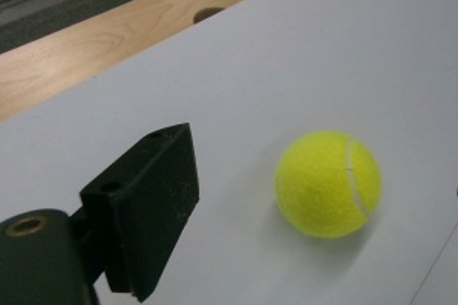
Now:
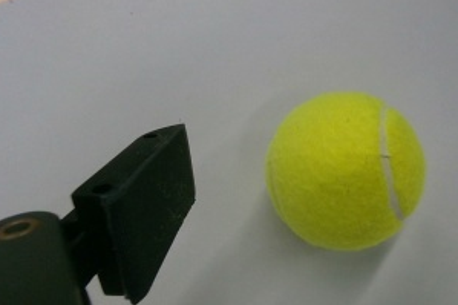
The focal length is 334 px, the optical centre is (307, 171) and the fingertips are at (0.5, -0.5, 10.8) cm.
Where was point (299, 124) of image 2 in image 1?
[295, 152]
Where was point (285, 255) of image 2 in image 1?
[288, 245]
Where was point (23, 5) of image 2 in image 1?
[101, 79]
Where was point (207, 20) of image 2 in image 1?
[229, 83]
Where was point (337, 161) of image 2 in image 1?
[318, 173]
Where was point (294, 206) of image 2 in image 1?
[293, 204]
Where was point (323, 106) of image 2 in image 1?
[310, 140]
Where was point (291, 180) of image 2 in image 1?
[290, 187]
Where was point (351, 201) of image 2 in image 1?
[328, 198]
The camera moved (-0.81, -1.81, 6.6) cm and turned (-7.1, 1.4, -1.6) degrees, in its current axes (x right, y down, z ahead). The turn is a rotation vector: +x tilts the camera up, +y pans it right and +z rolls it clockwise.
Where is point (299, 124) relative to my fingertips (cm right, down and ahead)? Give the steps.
Match in image 1: (295, 152)
Lens distortion: small
Corrected for the turn = (295, 152) rotated by (7.1, -1.4, 1.6) degrees = (288, 109)
Shift in y = 109 - 124 = -15 px
Pixels from centre = 109 - 171 = -62 px
Depth = (focal length * move down - pixels from centre * move ahead) / shift = (334 * (-1.81) - (-62) * 6.6) / (-15) = (-604.54 - (-409.2)) / (-15) = -195.34 / (-15) = 13.0 cm
Right of the camera = (x - centre x) * depth / focal length = (299 - 307) * 13.0 / 334 = -0.3 cm
Down from the camera = (y - centre y) * depth / focal length = (124 - 171) * 13.0 / 334 = -1.8 cm
From the fingertips = (right, down, depth) - fingertips = (-0.3, -1.8, 13.0) - (0.5, -0.5, 10.8) = (-0.8, -1.3, 2.2) cm
Is that point where the fingertips would close? no
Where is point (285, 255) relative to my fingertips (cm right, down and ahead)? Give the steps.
Match in image 1: (288, 245)
Lens distortion: small
Corrected for the turn = (288, 245) rotated by (7.1, -1.4, 1.6) degrees = (279, 202)
Shift in y = 202 - 255 = -53 px
Pixels from centre = 202 - 171 = 31 px
Depth = (focal length * move down - pixels from centre * move ahead) / shift = (334 * (-1.81) - 31 * 6.6) / (-53) = (-604.54 - 204.6) / (-53) = -809.14 / (-53) = 15.3 cm
Right of the camera = (x - centre x) * depth / focal length = (285 - 307) * 15.3 / 334 = -1.0 cm
Down from the camera = (y - centre y) * depth / focal length = (255 - 171) * 15.3 / 334 = 3.8 cm
From the fingertips = (right, down, depth) - fingertips = (-1.0, 3.8, 15.3) - (0.5, -0.5, 10.8) = (-1.5, 4.3, 4.5) cm
Is that point where the fingertips would close? no
